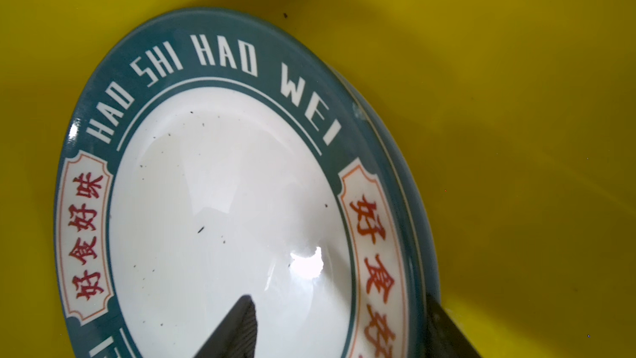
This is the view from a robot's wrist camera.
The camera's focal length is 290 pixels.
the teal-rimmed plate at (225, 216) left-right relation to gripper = left
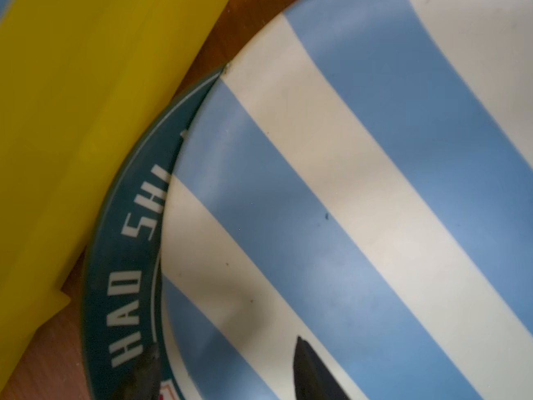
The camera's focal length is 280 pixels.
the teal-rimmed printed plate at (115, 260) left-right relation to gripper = left
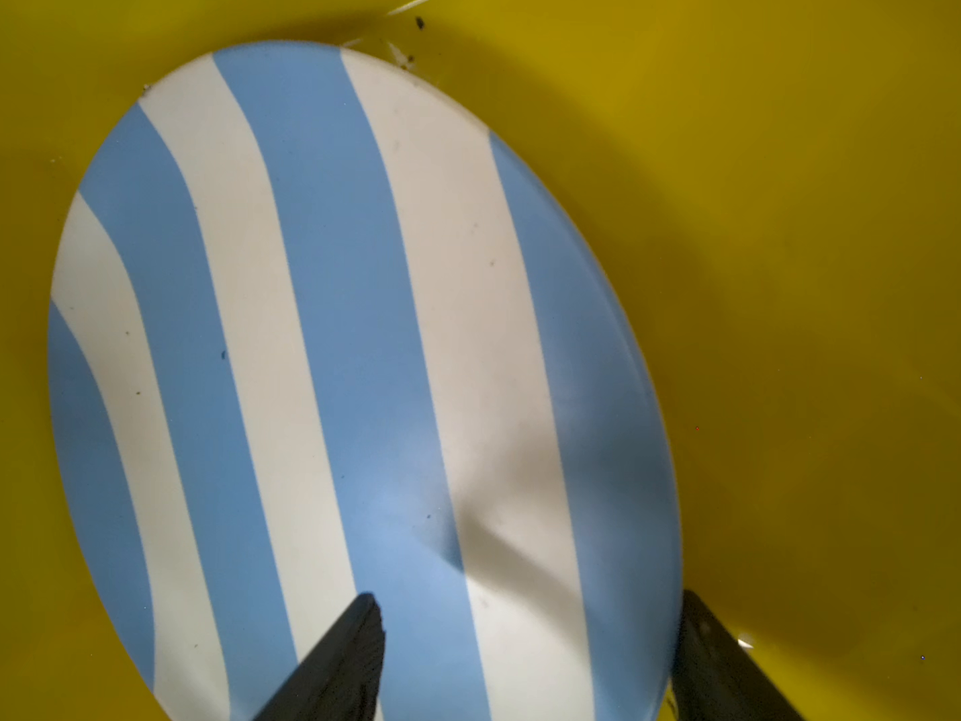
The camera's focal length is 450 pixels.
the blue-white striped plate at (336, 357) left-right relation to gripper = left
